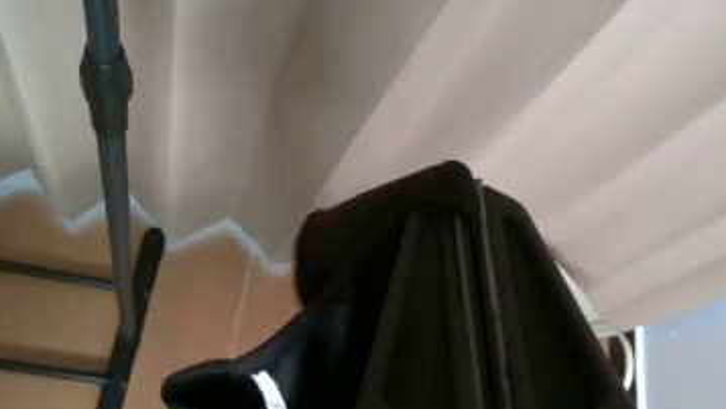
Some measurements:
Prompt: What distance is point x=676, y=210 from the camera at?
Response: 95.0 centimetres, roughly.

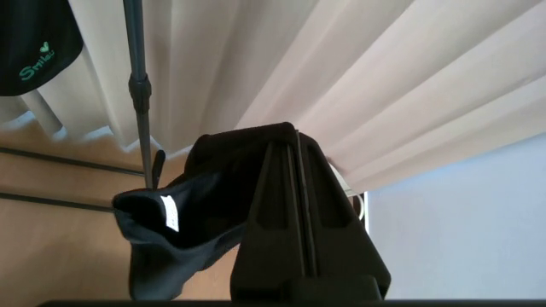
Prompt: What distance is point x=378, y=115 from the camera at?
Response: 82.3 centimetres, roughly.

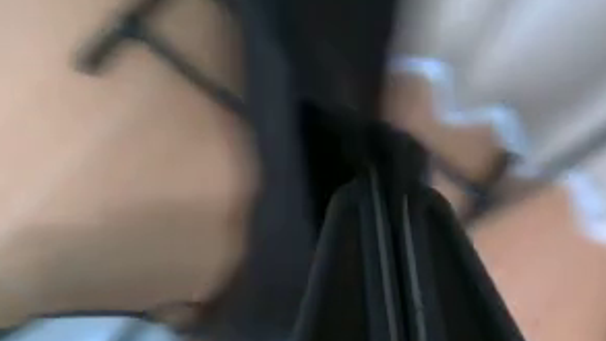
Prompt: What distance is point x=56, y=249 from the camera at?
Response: 116.9 centimetres, roughly.

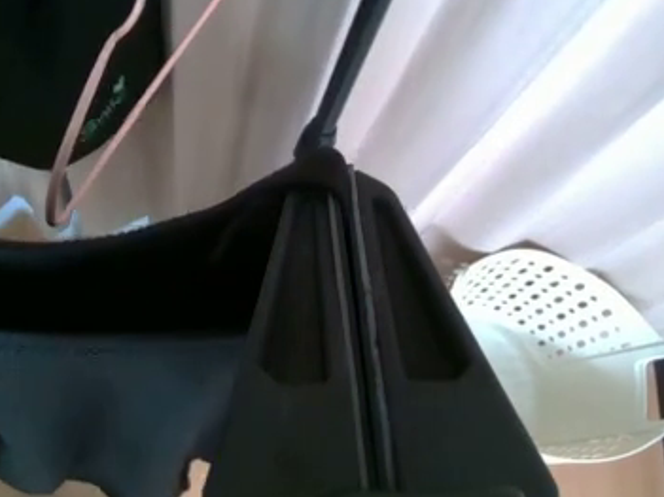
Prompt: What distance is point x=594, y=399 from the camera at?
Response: 125.7 centimetres, roughly.

